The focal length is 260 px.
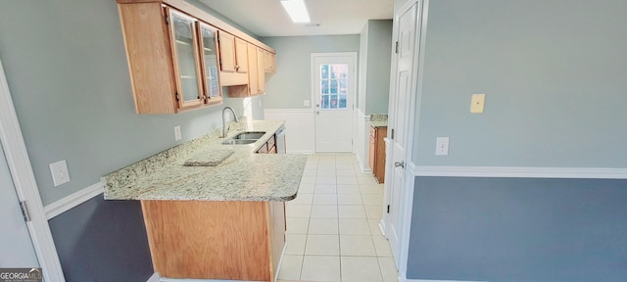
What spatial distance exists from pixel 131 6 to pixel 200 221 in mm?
1397

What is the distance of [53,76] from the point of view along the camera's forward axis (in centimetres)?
121

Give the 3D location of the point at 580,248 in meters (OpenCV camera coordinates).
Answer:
(1.78, 0.71, 1.72)

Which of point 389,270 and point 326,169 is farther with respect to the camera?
point 326,169

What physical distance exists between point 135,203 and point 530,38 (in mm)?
2560

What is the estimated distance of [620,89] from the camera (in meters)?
1.46

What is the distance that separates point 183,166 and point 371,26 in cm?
315

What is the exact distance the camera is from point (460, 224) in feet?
5.69

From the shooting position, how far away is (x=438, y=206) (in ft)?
5.60

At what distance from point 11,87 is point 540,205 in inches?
111

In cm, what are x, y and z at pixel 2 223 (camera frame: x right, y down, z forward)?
(-127, 34, 105)

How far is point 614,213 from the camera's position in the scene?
1.65 metres

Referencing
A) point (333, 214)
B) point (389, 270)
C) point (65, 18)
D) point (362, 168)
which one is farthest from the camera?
point (362, 168)

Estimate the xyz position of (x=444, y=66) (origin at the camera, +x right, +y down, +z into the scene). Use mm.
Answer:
(751, -430, 1487)

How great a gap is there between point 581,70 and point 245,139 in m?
2.91

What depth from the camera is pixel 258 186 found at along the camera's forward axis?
4.95ft

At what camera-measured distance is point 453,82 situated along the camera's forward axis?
151cm

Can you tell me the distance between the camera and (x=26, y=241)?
3.69 ft

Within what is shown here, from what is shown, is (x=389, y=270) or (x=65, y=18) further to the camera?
(x=389, y=270)

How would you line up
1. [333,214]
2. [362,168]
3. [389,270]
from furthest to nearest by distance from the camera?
[362,168]
[333,214]
[389,270]

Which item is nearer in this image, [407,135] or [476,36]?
[476,36]

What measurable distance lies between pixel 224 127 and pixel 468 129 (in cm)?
243

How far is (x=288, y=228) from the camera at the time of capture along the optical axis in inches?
103
